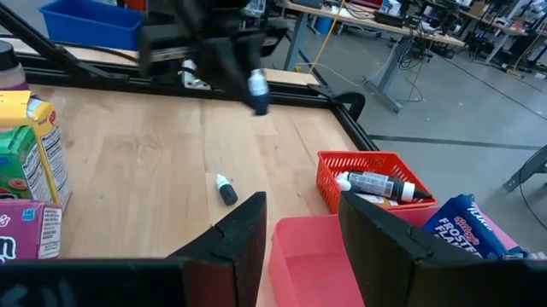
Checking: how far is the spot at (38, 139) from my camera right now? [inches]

9.5

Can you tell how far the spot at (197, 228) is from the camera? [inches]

13.0

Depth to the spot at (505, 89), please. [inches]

176.5

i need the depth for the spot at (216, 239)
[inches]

2.6

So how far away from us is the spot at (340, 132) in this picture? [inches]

22.9

